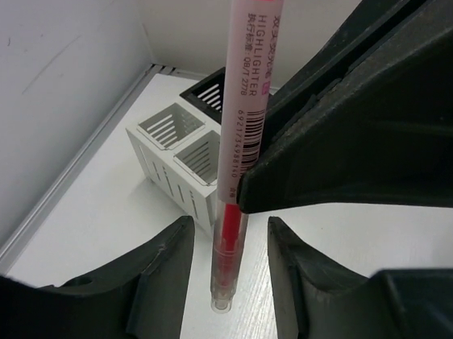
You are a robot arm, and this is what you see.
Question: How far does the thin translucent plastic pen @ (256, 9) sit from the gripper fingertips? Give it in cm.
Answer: approximately 10.5 centimetres

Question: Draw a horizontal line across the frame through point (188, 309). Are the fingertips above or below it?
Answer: above

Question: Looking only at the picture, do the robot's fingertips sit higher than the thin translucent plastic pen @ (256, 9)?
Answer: no

